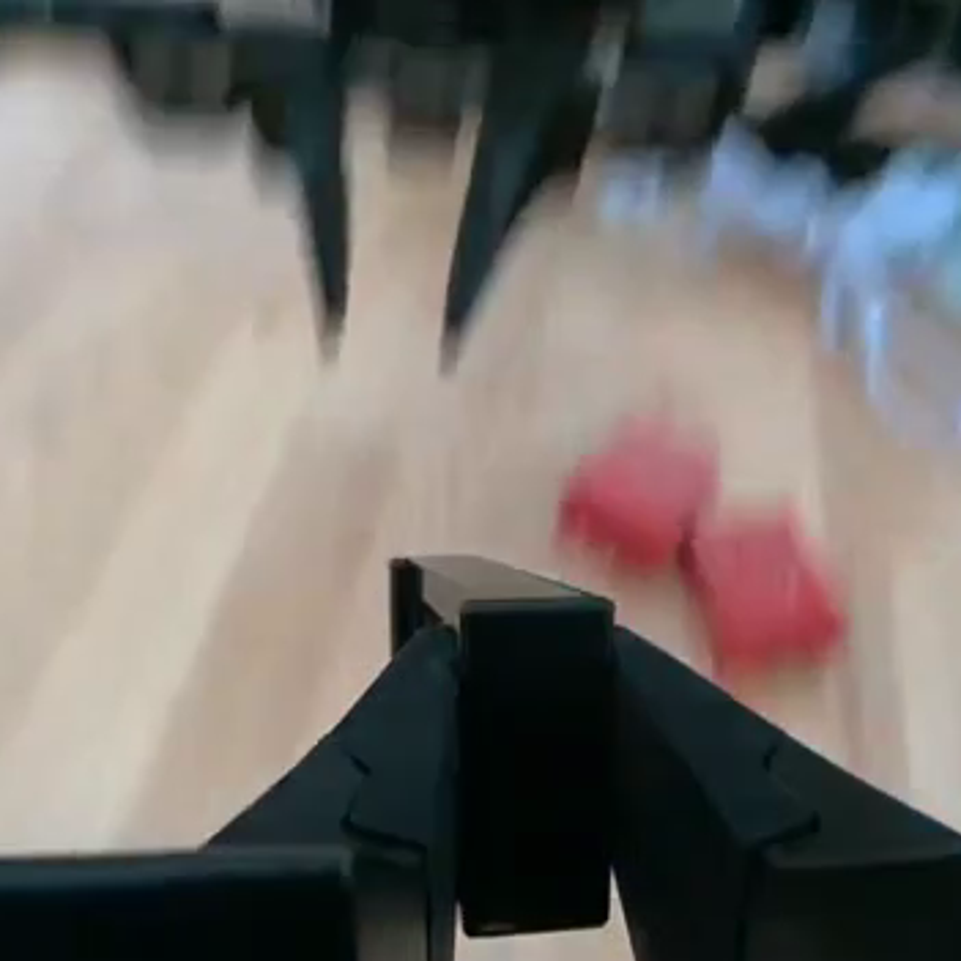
<question>Is the red block near (642, 483) more than 3.1cm wide, edge to edge?</question>
<answer>yes</answer>
<question>Distance of the red block near (642, 483) from the lens (cm)?</question>
<answer>around 35.9cm</answer>
